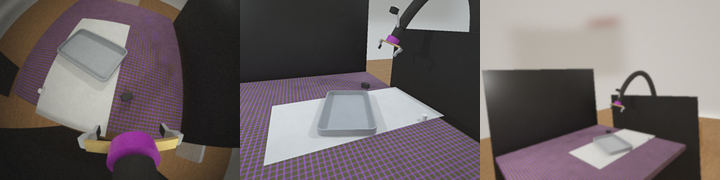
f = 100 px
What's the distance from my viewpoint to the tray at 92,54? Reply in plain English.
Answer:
Roughly 0.395 m.
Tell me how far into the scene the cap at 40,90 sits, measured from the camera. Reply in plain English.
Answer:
Looks like 0.299 m.
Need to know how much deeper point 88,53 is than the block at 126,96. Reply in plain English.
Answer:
Around 0.054 m deeper.
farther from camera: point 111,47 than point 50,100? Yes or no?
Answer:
yes
